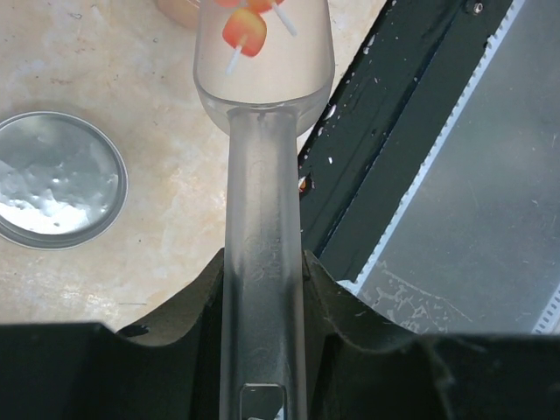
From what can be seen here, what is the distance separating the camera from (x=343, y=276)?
1.170 feet

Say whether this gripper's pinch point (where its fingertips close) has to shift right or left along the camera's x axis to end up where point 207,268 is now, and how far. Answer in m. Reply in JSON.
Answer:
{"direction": "left", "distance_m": 0.018}

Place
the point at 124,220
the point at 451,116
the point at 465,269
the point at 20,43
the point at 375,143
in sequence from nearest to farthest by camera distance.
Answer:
the point at 20,43 < the point at 124,220 < the point at 375,143 < the point at 451,116 < the point at 465,269

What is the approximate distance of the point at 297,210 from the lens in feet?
0.433

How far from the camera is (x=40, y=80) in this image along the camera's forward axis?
216 millimetres

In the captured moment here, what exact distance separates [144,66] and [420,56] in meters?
0.237

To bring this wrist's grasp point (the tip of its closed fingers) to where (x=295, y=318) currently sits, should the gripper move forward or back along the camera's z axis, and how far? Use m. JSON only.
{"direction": "back", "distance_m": 0.033}

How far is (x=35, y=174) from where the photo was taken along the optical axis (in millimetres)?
226

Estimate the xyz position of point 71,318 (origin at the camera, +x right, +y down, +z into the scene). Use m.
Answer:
(-0.147, 0.076, 0.258)

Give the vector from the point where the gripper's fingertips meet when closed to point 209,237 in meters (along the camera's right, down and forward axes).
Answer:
(-0.049, 0.002, 0.143)

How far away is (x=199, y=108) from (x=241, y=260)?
0.174 m

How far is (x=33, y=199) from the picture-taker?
228mm

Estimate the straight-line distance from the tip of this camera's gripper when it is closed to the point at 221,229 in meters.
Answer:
0.151

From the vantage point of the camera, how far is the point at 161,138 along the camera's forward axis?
0.843 ft

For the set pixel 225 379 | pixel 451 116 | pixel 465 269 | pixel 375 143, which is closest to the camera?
pixel 225 379

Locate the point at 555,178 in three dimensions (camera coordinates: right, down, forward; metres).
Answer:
(0.343, -0.039, 0.480)

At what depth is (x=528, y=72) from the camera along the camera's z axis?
40.8 centimetres

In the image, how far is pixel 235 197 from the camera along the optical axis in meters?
0.130

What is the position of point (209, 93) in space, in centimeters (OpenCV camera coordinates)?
(-2.7, -4.5, 14.5)

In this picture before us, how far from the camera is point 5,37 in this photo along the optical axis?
20.4 cm

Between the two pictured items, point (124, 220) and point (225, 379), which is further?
point (124, 220)

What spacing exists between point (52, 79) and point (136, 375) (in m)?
0.235

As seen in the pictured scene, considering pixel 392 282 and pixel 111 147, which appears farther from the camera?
pixel 392 282

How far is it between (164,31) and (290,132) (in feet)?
0.507

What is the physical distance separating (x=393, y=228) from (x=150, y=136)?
24.2 centimetres

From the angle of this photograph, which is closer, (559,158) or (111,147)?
(111,147)

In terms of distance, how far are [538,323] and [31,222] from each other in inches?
25.09
